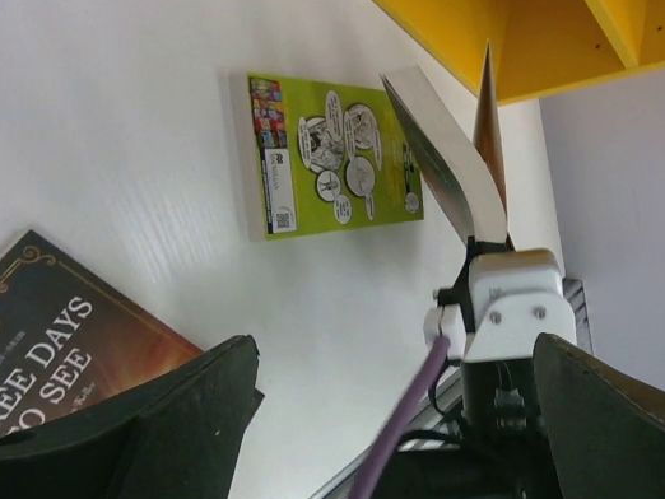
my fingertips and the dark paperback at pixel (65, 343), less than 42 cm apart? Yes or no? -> Yes
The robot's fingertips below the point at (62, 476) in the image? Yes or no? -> No.
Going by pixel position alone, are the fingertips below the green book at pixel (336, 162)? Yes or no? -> Yes.
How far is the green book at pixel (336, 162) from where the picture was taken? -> It's roughly 44 cm from the lens.
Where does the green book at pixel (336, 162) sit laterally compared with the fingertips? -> Probably 5 cm to the left.
